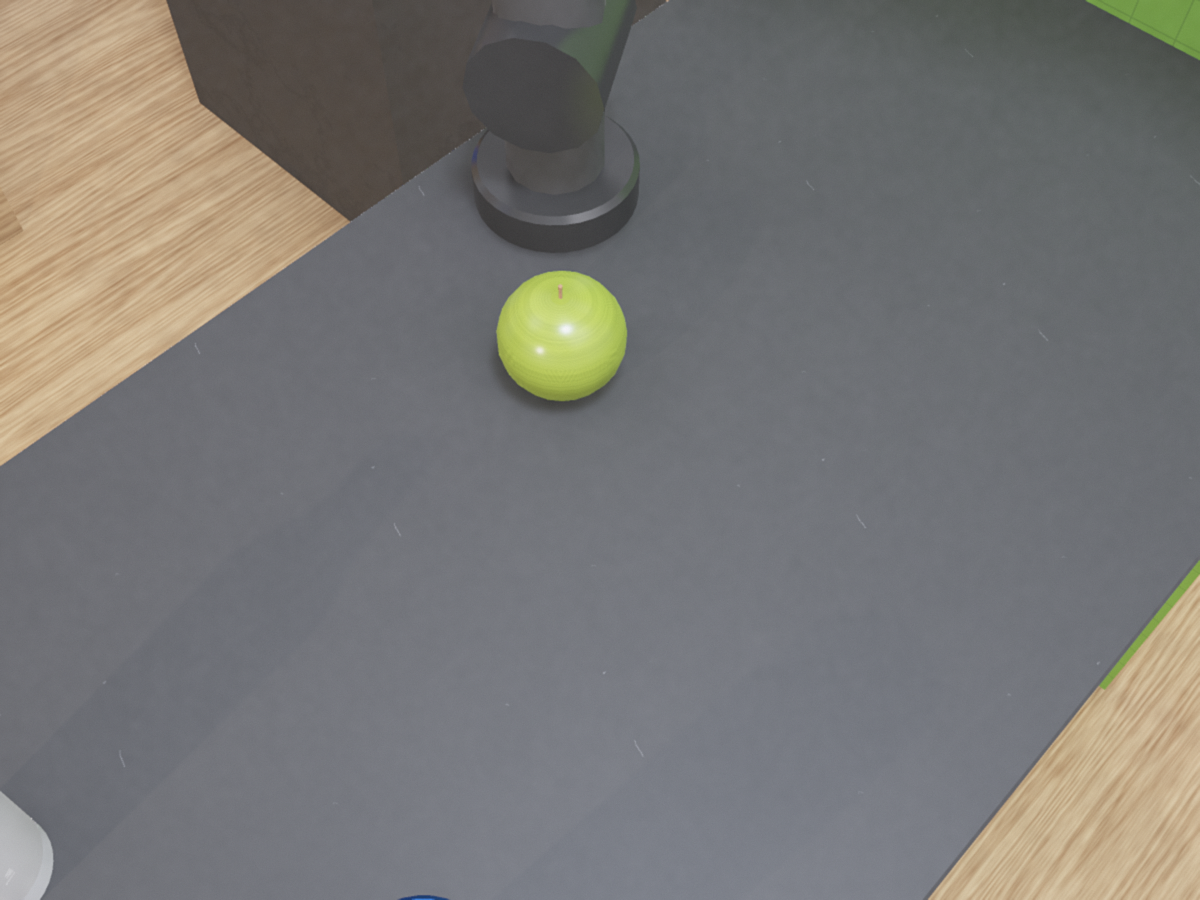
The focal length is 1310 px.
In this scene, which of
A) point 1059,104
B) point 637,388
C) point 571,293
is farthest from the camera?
point 1059,104

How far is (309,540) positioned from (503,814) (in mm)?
202

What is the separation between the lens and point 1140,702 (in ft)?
5.278

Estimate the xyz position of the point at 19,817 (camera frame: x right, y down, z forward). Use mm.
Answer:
(-281, 178, 635)

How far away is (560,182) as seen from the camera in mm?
867

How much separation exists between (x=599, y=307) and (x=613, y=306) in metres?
0.013

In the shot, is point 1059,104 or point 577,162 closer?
point 577,162

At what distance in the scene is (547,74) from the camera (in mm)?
771

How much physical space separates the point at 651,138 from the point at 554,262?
0.450 ft

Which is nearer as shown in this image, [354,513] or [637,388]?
[354,513]

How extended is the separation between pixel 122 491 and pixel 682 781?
37.5cm

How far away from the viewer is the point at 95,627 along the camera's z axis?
0.739 m

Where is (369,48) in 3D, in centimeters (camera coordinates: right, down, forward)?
(-28.8, -50.1, 163.9)

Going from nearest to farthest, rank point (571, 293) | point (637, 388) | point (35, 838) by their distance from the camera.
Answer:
point (35, 838) < point (571, 293) < point (637, 388)

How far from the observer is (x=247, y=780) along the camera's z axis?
27.19 inches

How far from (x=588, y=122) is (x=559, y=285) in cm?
10.7

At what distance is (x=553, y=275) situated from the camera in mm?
792

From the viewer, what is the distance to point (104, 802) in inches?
26.93

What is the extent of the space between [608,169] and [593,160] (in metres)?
0.024

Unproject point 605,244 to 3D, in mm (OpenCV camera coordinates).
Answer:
(4, -140, 898)

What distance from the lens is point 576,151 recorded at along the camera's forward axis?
2.779 ft

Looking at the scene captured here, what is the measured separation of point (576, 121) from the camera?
0.797 meters
